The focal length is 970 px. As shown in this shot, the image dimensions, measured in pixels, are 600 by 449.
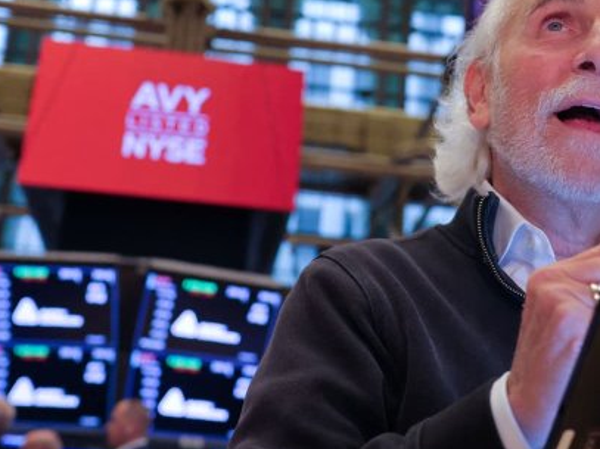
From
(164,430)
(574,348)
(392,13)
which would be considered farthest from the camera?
(392,13)

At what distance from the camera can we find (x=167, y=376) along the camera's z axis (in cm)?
556

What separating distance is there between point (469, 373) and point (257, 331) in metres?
4.48

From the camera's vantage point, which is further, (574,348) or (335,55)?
(335,55)

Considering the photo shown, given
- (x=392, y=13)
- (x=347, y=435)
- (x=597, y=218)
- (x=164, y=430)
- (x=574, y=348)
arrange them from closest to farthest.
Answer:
1. (x=574, y=348)
2. (x=347, y=435)
3. (x=597, y=218)
4. (x=164, y=430)
5. (x=392, y=13)

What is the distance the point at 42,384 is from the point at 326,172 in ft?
21.7

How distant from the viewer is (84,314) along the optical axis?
5543mm

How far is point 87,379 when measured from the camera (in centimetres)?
559

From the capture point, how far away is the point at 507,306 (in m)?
1.24

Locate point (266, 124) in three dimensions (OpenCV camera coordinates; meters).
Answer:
(-0.20, -0.59, 5.73)

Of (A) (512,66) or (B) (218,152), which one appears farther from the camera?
(B) (218,152)

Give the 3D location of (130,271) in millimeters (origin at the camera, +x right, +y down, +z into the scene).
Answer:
(-941, 263, 5414)

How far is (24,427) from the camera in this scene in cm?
558

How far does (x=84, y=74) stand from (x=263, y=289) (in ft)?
5.31

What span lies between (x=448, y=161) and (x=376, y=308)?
588 mm

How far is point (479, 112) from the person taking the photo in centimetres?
155

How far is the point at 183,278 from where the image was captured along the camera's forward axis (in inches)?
215

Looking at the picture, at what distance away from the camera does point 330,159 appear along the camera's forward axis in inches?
370

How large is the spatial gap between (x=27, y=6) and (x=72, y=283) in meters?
2.79

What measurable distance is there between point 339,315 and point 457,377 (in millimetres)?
169

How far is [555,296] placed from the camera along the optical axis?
817 millimetres

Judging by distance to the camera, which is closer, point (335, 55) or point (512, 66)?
point (512, 66)

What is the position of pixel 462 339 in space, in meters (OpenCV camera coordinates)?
(0.20, 0.14, 1.17)
